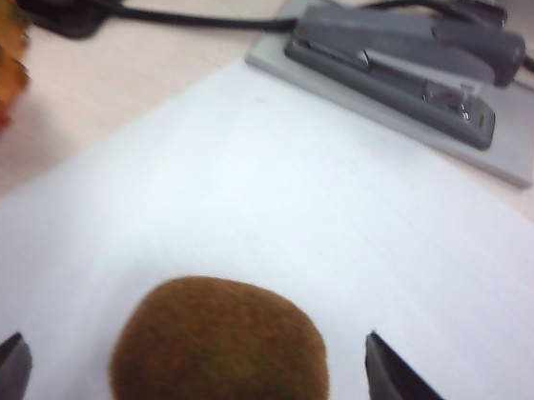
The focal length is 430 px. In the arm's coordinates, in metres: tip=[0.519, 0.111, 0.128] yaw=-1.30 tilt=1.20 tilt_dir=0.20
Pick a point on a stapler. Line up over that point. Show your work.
Stapler: pixel (402, 68)
Where the gripper would land: (185, 369)
Error right in the image ≈ 0.112 m
Error up in the image ≈ 0.173 m
Image right, in the arm's axes = (cos(yaw), sin(yaw)) = (cos(-1.30), sin(-1.30)) = (0.267, -0.964)
Image up, in the arm's axes = (-sin(yaw), cos(yaw)) = (0.964, 0.267)
Move = error right × image right + error up × image up = 0.112 × (0.267, -0.964) + 0.173 × (0.964, 0.267) = (0.197, -0.062) m
New position = tip + move = (0.519, 0.111) + (0.197, -0.062) = (0.716, 0.049) m
Distance to move = √(0.197² + (-0.062)²) = 0.207 m
Lined up already (within 0.02 m)? 0.207 ≥ 0.02, so no
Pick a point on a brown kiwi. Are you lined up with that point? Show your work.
Brown kiwi: pixel (219, 344)
Where the gripper would land: (185, 369)
Error right in the image ≈ 0.009 m
Error up in the image ≈ 0.007 m
Image right, in the arm's axes = (cos(yaw), sin(yaw)) = (cos(-1.30), sin(-1.30)) = (0.267, -0.964)
Image up, in the arm's axes = (-sin(yaw), cos(yaw)) = (0.964, 0.267)
Move = error right × image right + error up × image up = 0.009 × (0.267, -0.964) + 0.007 × (0.964, 0.267) = (0.009, -0.007) m
New position = tip + move = (0.519, 0.111) + (0.009, -0.007) = (0.528, 0.104) m
Distance to move = √(0.009² + (-0.007)²) = 0.011 m
Lined up (within 0.02 m)? 0.011 < 0.02, so yes
